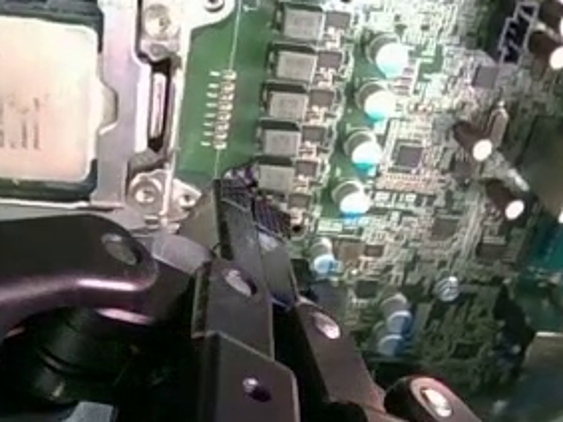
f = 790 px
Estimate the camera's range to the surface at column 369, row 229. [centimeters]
23.4 cm
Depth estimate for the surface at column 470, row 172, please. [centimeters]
22.8 cm
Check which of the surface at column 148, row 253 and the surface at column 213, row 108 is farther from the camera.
the surface at column 213, row 108
